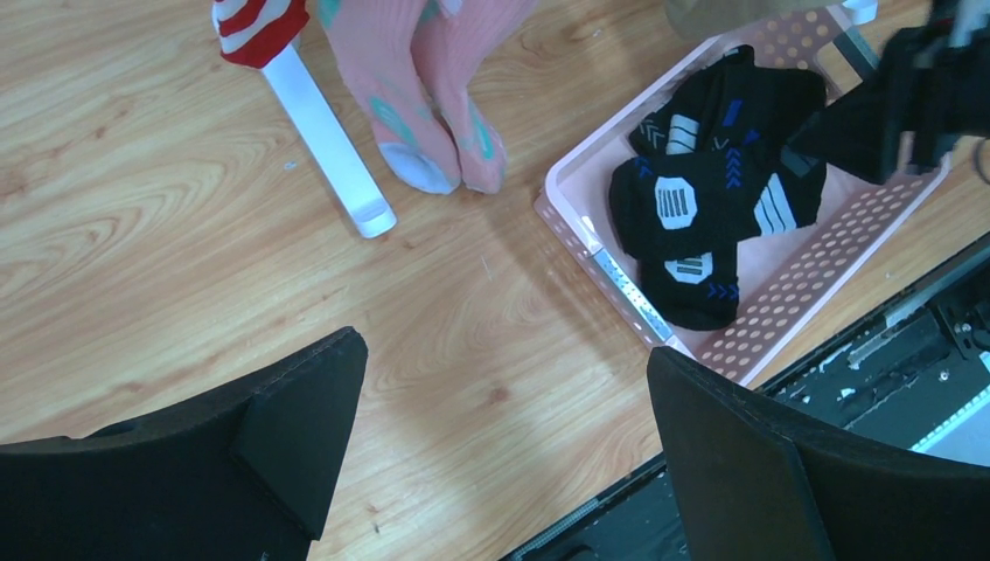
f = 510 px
[request] For a robot that picked up the pink basket at (799, 263), which way would it carry it to reach the pink sock at (459, 35), left or right in the frame?
[reply] left
[request] would the pink sock at (459, 35) travel farther from the camera or closer to it on its way to the pink basket at (799, 263)?
[reply] farther
[request] Going by the picture alone, is the pink basket at (799, 263) up or down from the pink sock at (459, 35)? One word.
[reply] down
